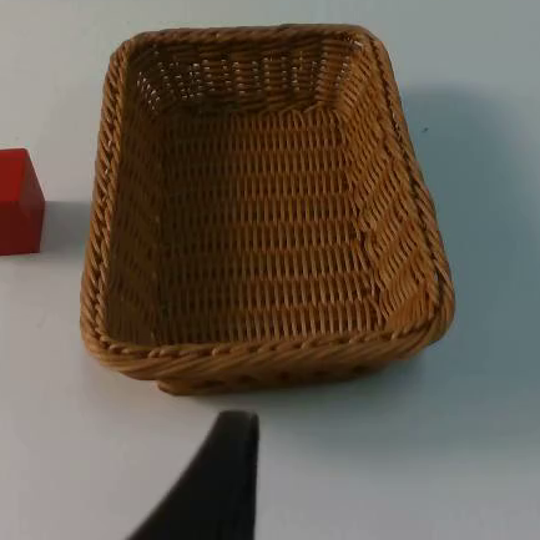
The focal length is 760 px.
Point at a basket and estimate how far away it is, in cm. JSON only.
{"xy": [266, 203], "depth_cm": 54.7}
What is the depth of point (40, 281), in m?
0.504
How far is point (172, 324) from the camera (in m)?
0.477
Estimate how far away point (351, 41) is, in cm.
57.4
